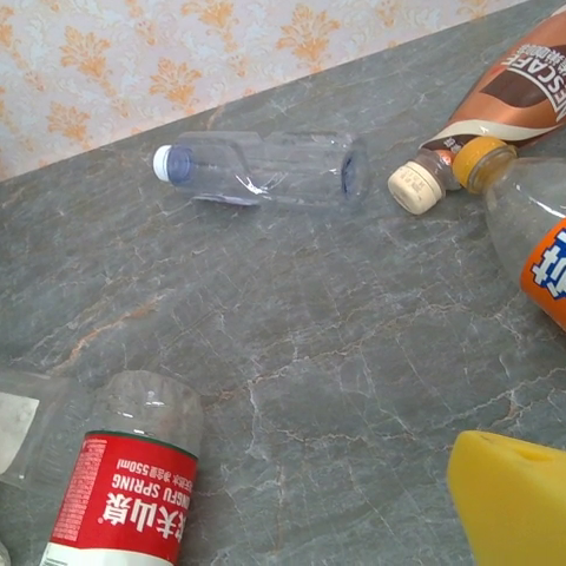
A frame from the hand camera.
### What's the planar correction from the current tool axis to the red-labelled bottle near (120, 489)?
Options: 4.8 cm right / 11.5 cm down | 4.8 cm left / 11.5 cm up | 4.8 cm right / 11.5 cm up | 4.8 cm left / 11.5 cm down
4.8 cm left / 11.5 cm down

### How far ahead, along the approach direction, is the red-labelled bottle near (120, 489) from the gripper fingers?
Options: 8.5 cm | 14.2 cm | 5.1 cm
8.5 cm

